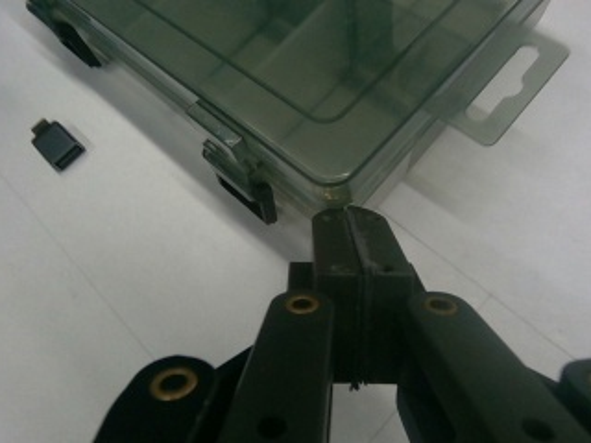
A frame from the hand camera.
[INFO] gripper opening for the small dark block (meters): 0.014
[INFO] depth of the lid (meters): 0.147
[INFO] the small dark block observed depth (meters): 0.169
